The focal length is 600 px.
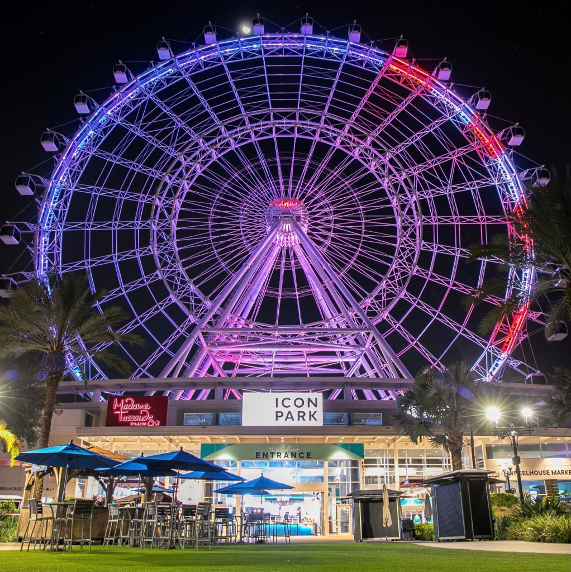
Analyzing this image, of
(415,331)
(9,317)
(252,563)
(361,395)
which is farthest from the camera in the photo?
(361,395)

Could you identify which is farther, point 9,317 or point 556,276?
point 9,317

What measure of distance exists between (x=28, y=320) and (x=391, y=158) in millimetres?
18722

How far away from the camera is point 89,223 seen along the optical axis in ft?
96.5

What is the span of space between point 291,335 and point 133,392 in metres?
9.55

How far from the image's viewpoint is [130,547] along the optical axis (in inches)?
624

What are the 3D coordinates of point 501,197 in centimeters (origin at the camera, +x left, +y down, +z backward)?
(-1090, -446, -3008)

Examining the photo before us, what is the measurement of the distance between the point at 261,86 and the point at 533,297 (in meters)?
18.2

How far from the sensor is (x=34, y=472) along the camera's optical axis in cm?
1808

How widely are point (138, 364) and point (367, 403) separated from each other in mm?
12045

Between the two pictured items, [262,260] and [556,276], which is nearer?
[556,276]

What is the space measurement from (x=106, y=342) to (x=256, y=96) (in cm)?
1427

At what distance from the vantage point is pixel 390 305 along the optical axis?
31.9 meters

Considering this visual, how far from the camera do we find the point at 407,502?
3216 centimetres

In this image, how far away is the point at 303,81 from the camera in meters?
30.1

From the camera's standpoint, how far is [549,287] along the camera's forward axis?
18.0 metres

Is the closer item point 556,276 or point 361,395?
point 556,276

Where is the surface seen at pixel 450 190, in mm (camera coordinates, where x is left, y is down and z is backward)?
(-8449, -4904, -30578)

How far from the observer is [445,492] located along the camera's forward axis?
753 inches

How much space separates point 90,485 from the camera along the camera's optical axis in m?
29.8

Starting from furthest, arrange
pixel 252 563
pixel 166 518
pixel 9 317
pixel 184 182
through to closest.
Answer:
pixel 184 182 → pixel 9 317 → pixel 166 518 → pixel 252 563

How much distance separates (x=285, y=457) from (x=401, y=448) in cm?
618

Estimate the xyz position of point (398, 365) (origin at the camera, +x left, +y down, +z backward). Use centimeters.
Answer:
(-551, 388, -2912)
